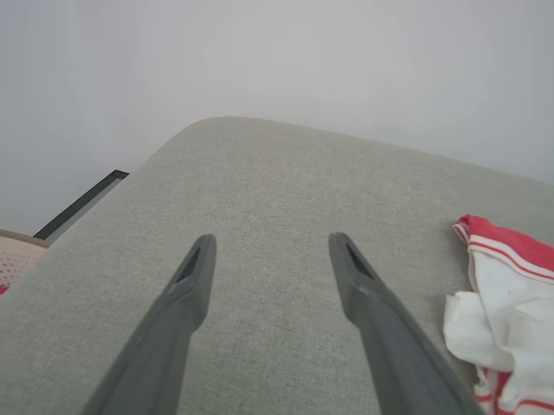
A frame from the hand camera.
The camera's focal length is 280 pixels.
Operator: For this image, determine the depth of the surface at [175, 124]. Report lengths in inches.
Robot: 27.9 in.
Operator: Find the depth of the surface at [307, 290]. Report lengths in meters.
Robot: 0.221 m.
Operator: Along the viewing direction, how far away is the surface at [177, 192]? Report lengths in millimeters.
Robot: 308 mm.
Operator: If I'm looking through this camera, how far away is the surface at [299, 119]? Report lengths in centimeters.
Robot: 62.2 cm.
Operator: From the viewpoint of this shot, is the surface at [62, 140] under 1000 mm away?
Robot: Yes.
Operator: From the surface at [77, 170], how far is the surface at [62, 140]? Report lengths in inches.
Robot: 3.8 in.
